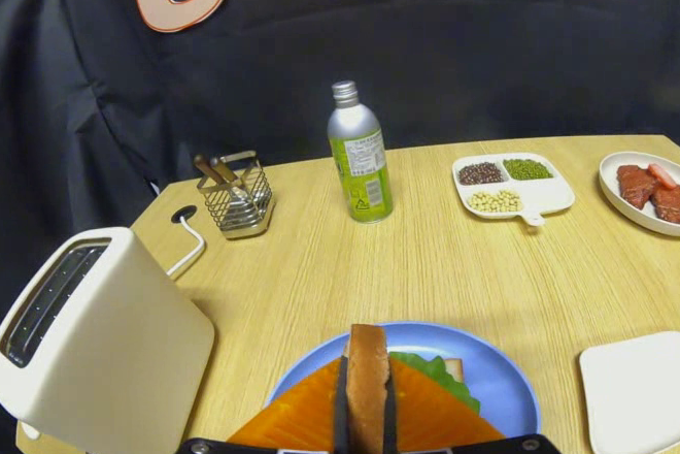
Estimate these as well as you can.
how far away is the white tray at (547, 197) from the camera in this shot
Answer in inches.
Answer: The depth is 16.2 in.
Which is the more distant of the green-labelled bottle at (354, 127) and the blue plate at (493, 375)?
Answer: The green-labelled bottle, it's more distant.
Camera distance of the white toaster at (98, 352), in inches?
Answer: Close to 6.2 in.
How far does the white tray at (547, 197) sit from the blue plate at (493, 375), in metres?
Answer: It's about 0.293 m.
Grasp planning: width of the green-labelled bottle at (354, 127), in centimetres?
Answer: 6.3 cm
